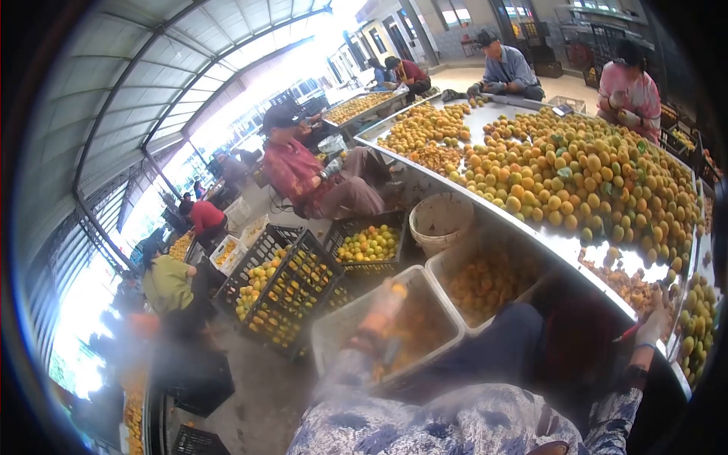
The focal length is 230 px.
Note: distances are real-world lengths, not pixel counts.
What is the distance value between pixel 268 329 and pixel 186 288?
1052mm

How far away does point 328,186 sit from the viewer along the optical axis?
4.503 ft

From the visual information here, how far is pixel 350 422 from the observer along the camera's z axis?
18.3 centimetres

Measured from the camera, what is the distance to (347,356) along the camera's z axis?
0.368m

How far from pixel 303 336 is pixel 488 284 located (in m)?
0.768

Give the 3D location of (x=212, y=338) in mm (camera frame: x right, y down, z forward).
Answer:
(-1096, 697, 1181)

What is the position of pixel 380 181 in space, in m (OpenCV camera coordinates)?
(0.043, -0.406, 1.712)

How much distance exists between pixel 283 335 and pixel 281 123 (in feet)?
3.475

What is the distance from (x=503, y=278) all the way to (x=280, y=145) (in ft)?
4.216

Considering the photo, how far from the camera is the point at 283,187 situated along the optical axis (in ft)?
3.898

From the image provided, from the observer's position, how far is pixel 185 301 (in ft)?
3.745

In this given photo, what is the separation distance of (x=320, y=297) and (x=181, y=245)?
2685 mm

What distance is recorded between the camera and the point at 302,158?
1.264 m

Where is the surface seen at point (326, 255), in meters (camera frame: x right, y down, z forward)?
(-0.197, 0.082, 0.945)

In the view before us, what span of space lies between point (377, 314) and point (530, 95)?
194.9 centimetres

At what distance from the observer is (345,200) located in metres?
1.264

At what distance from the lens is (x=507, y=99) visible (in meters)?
1.330

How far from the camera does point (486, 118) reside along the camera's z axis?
1291 mm
